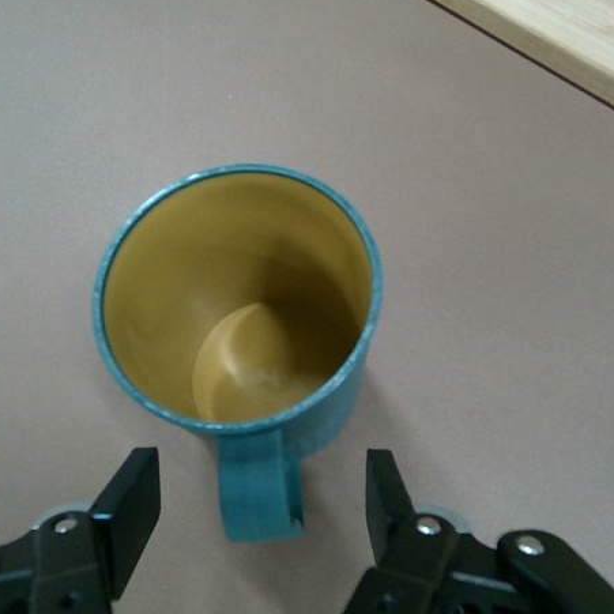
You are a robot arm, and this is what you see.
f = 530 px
Which way does the cutting board at pixel <579, 15> travel if it's shoved outward, away from the photo's middle, left or right?
A: left B: right
B
After flipping this image so left swaps with right, is the cutting board at pixel <579, 15> on the right or left?
A: right B: left
B
